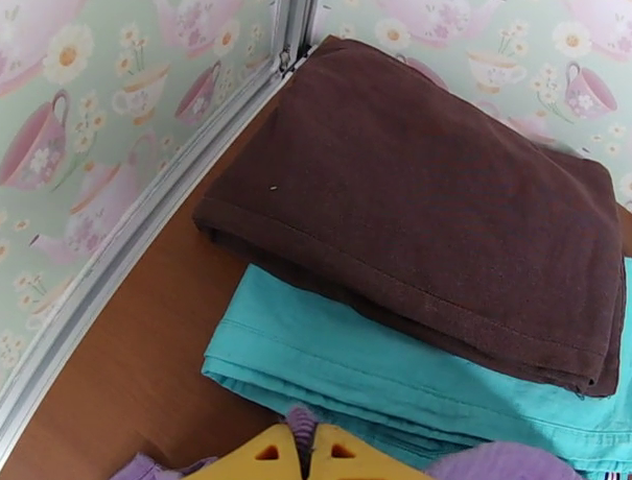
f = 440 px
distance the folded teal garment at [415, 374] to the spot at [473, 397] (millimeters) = 47
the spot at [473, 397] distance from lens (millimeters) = 272
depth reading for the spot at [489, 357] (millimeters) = 276
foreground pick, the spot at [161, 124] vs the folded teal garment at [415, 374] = folded teal garment at [415, 374]
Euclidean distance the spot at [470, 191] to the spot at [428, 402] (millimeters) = 155
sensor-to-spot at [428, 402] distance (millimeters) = 267
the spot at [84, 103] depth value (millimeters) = 247
